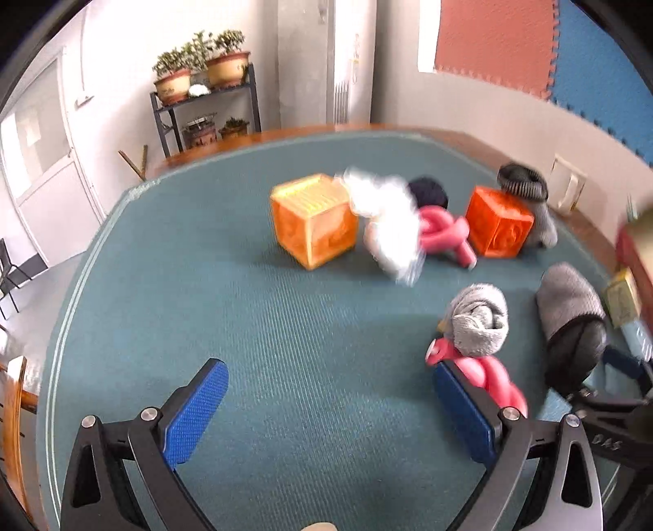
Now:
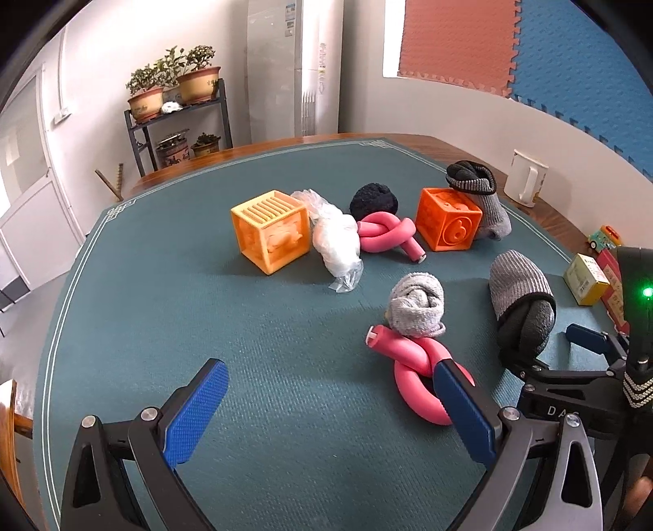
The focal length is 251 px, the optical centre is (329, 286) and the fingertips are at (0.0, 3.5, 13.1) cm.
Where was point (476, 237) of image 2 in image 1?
[524, 245]
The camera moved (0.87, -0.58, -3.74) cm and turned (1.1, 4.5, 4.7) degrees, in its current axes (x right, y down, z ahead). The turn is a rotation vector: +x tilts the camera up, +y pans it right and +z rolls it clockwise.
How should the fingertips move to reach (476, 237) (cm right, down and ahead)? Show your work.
Same point in image 1: (524, 245)
Lens distortion: too large to triangulate
Depth ~ 24.9 cm
Right of the camera ~ 16.9 cm
Down from the camera ~ -5.6 cm
Offset = (right, down, depth) - fingertips = (16.9, -5.6, 24.9) - (0.0, 3.5, 13.1) = (16.9, -9.1, 11.8) cm
If I closed now, would that point be between the fingertips? no
